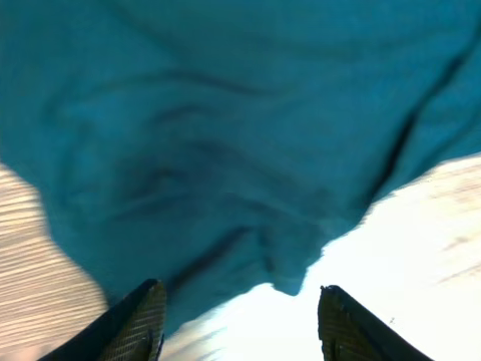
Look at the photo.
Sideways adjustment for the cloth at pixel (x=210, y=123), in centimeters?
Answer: Left by 2.1 centimeters.
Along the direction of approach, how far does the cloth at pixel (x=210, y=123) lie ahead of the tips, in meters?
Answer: 0.132 meters.
